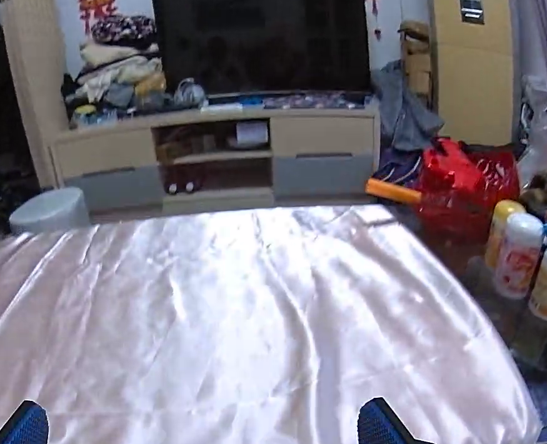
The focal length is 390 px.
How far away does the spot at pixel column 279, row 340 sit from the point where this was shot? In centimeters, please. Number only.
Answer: 37.4
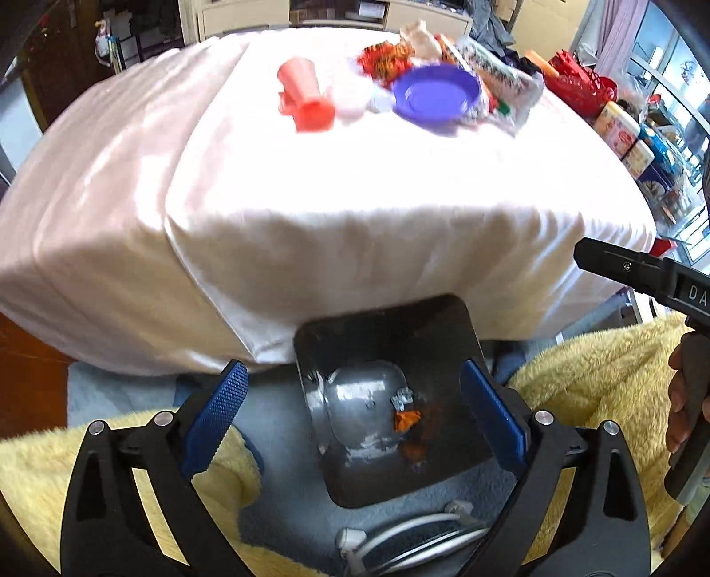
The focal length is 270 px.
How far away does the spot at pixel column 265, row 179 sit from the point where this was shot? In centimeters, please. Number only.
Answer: 13.7
